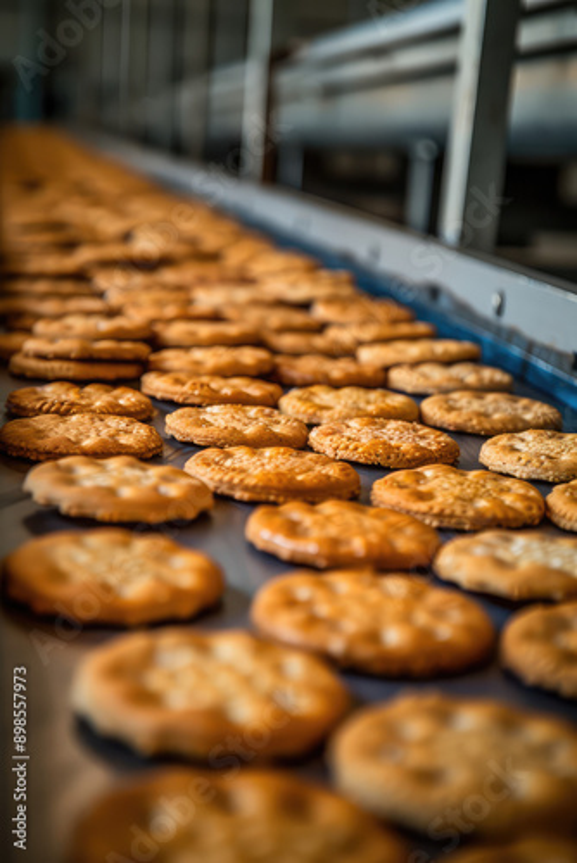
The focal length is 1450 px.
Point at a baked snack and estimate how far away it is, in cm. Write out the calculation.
Pixel: (208, 692)
Edges: (73, 686), (349, 703)
Size in pixels = √((349 − 73)² + (703 − 686)²) = 277 px
True size ≈ 5.9 cm
Distance from the camera = focal length × true size ÷ size in pixels = 1450 × 5.9 ÷ 277 = 30.9 cm
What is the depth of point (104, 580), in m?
0.355
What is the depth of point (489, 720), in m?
0.307
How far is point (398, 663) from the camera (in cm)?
32.8
